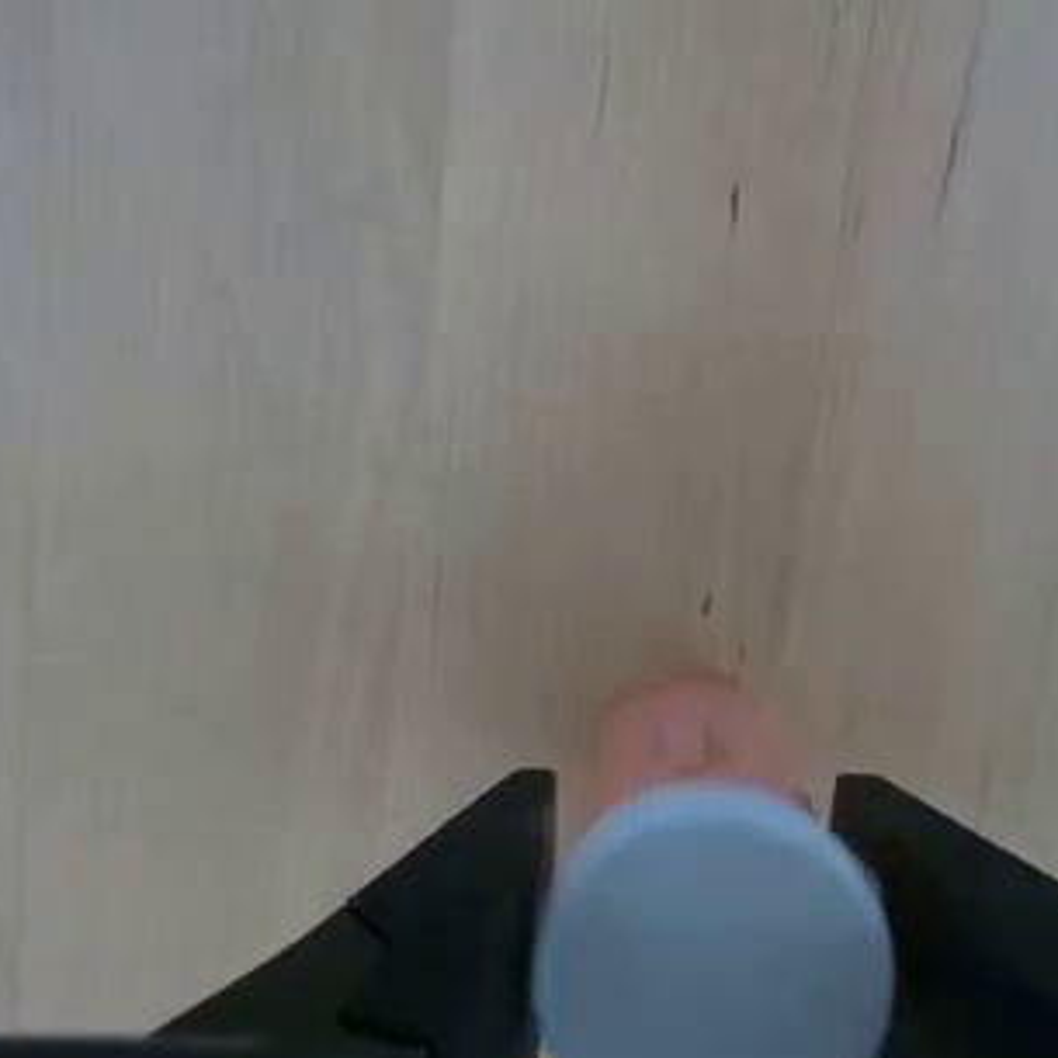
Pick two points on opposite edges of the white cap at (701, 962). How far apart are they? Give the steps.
Real size: about 2.5 cm
Edges: (547, 921), (886, 1011)
Apparent size = sqrt((886 - 547)^2 + (1011 - 921)^2) = 351 px
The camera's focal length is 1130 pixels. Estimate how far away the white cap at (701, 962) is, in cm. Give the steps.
Depth = focal length * real size / apparent size = 1130 * 2.5 / 351 = 8.0 cm
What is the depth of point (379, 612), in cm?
13.7
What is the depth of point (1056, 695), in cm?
13.6
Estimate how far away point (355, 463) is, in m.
0.13
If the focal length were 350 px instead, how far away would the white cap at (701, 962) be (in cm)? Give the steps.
Depth = focal length * real size / apparent size = 350 * 2.5 / 351 = 2.5 cm
